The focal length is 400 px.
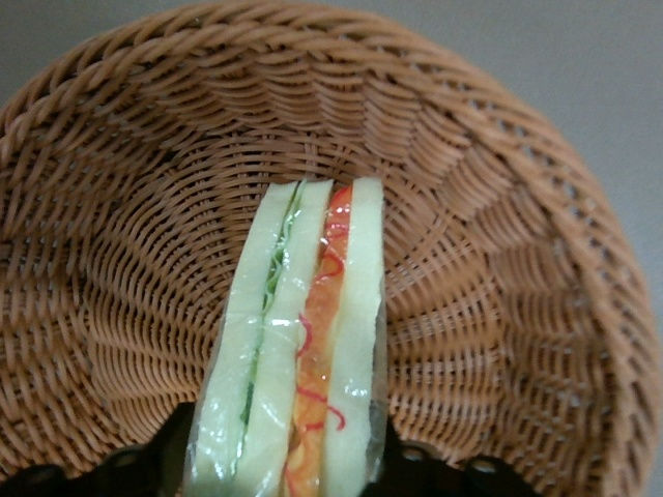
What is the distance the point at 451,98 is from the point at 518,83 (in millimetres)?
69

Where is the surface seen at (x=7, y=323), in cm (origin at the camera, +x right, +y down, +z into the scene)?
(-15.5, 3.3, 19.0)

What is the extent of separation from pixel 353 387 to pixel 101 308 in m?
0.159

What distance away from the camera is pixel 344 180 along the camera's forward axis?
175mm

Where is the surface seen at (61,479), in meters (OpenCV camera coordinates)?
(-0.073, 0.061, 0.107)

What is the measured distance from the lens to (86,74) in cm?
13.9

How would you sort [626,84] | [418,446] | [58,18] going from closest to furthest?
[418,446] < [626,84] < [58,18]

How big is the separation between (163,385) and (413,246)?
150 mm

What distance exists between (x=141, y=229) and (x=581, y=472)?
0.706ft

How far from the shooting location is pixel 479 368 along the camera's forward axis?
0.184m

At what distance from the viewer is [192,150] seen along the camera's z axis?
7.29 inches

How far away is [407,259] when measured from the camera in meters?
0.179

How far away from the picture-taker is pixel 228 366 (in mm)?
119

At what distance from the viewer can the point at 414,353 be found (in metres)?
0.185

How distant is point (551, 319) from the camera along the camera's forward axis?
0.154m

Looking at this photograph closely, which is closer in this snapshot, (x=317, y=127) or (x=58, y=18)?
(x=317, y=127)

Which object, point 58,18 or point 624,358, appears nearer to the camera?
point 624,358

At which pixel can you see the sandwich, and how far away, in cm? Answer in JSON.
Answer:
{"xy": [311, 343], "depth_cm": 11.9}
